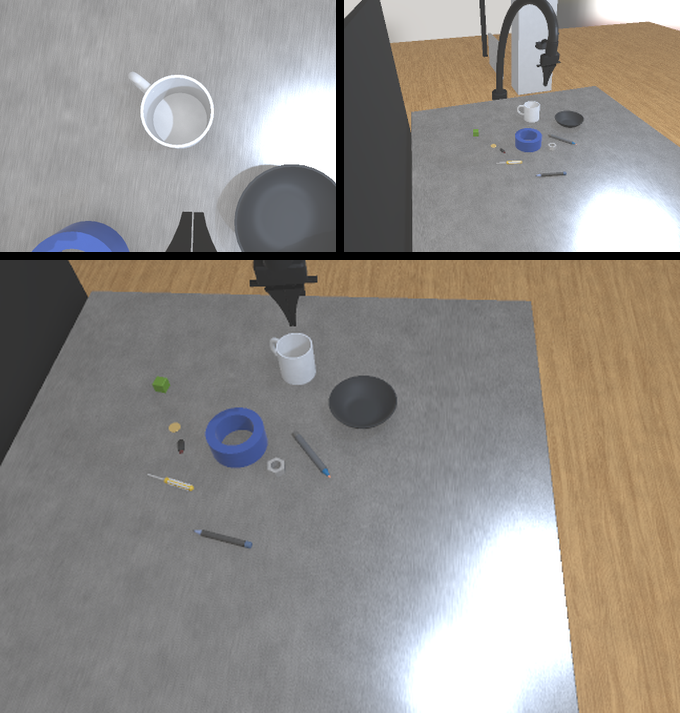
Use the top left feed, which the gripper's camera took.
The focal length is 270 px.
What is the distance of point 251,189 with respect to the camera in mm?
323

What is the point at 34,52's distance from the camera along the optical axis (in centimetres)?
38.8

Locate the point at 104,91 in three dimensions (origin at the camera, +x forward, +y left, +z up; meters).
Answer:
(0.375, 0.084, 0.046)

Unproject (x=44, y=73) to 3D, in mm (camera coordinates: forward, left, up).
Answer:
(384, 164, 69)

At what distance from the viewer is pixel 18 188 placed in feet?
1.222

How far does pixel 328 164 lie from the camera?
34.0 centimetres

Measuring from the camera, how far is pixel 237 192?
1.138ft

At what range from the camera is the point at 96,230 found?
13.03 inches

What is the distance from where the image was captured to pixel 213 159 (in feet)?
1.160

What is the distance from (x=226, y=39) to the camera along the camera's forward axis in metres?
0.367

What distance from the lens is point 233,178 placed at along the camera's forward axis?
1.145 feet

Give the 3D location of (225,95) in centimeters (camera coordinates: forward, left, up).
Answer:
(36.0, -7.6, 4.0)
